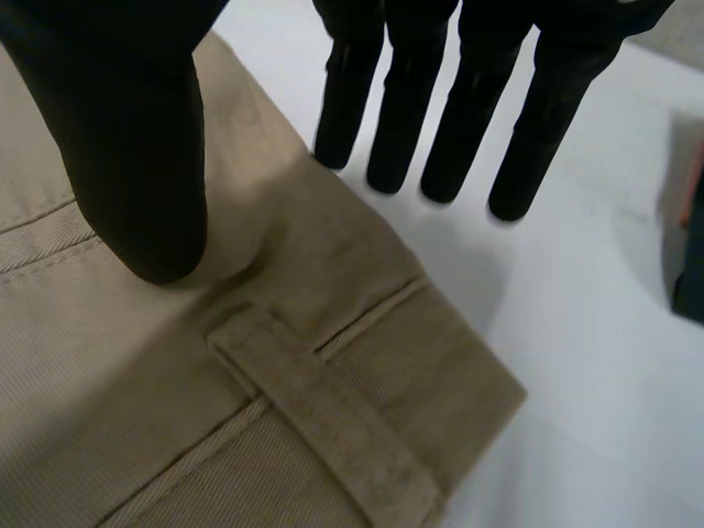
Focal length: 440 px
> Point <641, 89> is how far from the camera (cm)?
39.7 cm
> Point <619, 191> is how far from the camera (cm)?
26.1 cm
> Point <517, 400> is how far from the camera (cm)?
15.0 cm
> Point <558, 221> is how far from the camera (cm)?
23.0 cm
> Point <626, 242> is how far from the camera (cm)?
22.8 cm
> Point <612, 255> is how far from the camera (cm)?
21.8 cm
